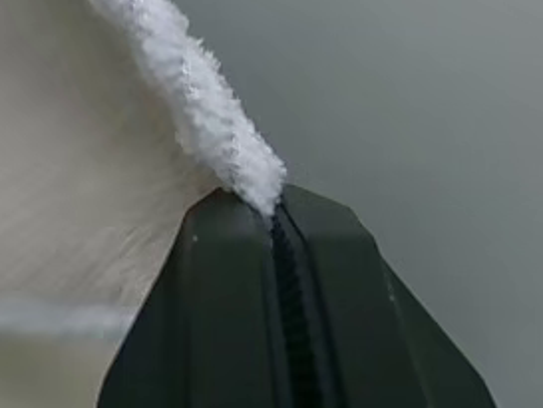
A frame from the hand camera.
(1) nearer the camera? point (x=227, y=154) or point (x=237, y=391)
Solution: Point (x=237, y=391)
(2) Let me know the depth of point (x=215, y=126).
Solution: 9.3 cm
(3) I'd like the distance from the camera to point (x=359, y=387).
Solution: 6.5 cm
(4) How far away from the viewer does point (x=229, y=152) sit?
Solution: 9.0 cm
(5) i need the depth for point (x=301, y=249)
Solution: 7.9 cm
